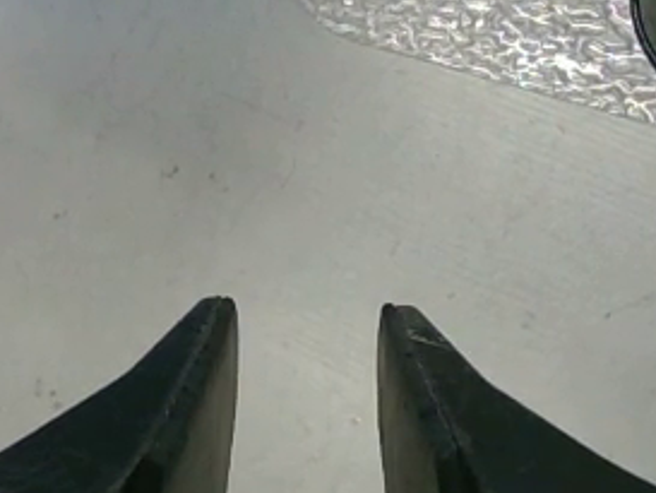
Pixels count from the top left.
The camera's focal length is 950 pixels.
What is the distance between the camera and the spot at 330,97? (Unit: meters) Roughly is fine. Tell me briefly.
Relative to the camera, the spot at 330,97 sits at a depth of 0.47 m.
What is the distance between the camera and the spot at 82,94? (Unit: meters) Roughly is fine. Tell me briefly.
Relative to the camera, the spot at 82,94 sits at a depth of 0.54 m.
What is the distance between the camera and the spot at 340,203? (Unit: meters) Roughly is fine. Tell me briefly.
Relative to the camera, the spot at 340,203 sits at a depth of 0.47 m.
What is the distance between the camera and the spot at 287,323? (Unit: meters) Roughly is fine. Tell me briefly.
Relative to the camera, the spot at 287,323 sits at a depth of 0.48 m.
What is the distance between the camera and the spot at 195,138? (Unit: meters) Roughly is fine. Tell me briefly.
Relative to the camera, the spot at 195,138 sits at a depth of 0.50 m.
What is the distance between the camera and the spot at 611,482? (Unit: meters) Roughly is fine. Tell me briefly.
Relative to the camera, the spot at 611,482 sits at a depth of 0.08 m.
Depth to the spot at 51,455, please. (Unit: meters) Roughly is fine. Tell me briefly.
The distance from the camera to the spot at 51,455 is 0.08 m.
